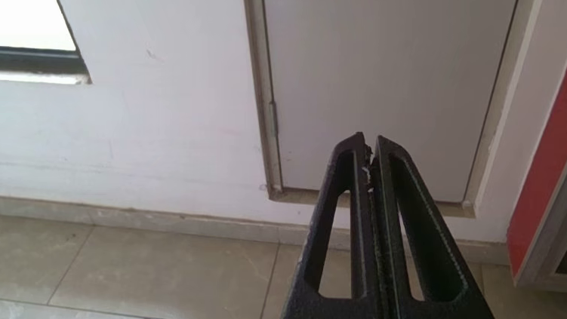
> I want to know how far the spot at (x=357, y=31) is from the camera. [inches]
40.0 in
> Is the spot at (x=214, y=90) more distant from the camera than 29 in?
Yep
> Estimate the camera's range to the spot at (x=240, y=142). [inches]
49.4 in
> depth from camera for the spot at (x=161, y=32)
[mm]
1080 mm
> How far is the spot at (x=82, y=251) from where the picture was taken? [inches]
59.9 in
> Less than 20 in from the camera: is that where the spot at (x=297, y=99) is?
Nope
